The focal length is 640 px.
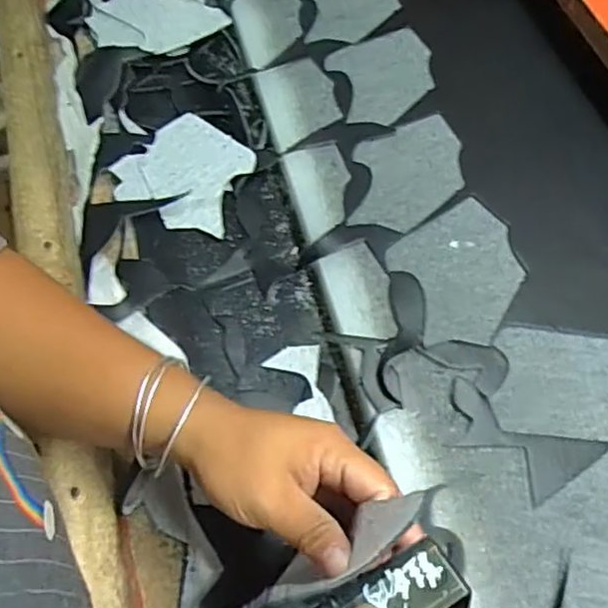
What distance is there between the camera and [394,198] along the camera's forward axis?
1.814 feet

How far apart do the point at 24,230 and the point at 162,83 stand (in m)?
0.23

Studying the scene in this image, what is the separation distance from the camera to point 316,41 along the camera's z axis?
635 mm

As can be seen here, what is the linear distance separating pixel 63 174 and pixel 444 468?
397 millimetres

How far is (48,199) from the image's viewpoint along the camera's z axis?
0.52 metres

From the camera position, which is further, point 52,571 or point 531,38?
point 531,38

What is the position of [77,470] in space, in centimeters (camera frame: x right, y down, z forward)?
(-15.0, 11.1, 42.5)

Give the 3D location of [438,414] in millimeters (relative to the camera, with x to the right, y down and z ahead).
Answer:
(96, 79, 461)

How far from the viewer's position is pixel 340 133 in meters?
0.58

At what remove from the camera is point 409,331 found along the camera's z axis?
1.599ft

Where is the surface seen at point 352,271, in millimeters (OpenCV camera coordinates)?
(39, -26, 517)

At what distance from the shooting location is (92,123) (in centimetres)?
60.3

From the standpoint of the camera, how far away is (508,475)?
43.9cm

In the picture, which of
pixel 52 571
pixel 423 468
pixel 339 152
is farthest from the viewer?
pixel 339 152

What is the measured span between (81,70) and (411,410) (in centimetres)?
44.9

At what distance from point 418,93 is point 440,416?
0.31m

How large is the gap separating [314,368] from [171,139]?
260 mm

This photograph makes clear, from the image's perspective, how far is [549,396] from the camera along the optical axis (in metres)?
0.47

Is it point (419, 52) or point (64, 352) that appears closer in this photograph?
point (64, 352)

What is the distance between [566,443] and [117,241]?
38.5 cm

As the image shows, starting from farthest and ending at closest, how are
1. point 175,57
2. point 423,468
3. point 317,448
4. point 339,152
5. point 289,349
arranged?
point 175,57, point 339,152, point 289,349, point 423,468, point 317,448

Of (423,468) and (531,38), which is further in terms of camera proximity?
(531,38)

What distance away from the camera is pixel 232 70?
66.5cm
